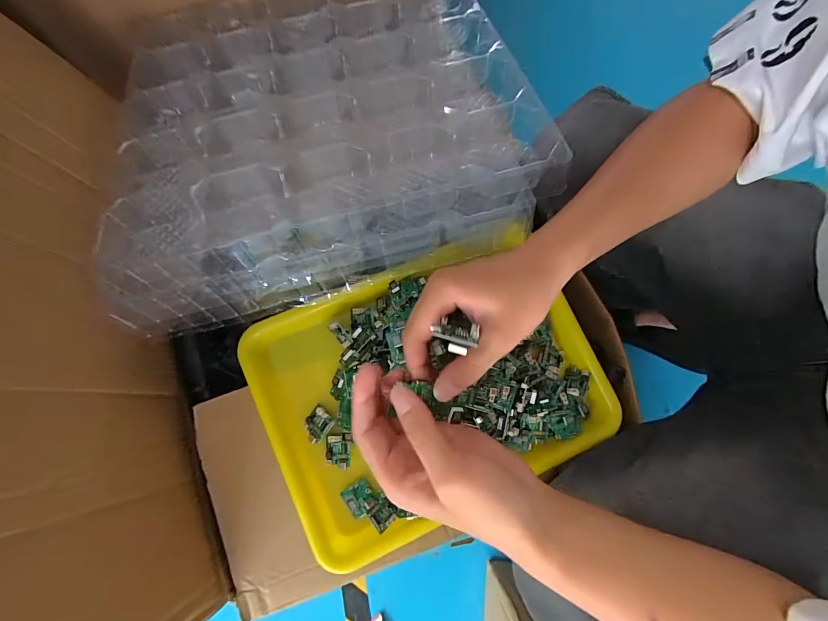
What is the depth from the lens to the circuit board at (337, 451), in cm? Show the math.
Edges: (341, 433), (341, 468)
True span parallel to the image plane ≈ 3.5 cm
Apparent span = 468 - 433 = 35 px
Focal length ≈ 360 px
Depth = focal length · true span / apparent span = 360 · 3.5 / 35 = 36.0 cm
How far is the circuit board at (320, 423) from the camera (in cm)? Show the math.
Edges: (329, 412), (308, 437)
True span parallel to the image plane ≈ 3.3 cm
Apparent span = √((329 - 308)² + (437 - 412)²) = 33 px
Depth = focal length · true span / apparent span = 360 · 3.3 / 33 = 36.0 cm
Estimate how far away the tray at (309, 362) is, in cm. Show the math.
Edges: (277, 464), (575, 315)
True span parallel to the image plane ≈ 33.9 cm
Apparent span = √((575 - 277)² + (464 - 315)²) = 333 px
Depth = focal length · true span / apparent span = 360 · 33.9 / 333 = 36.6 cm
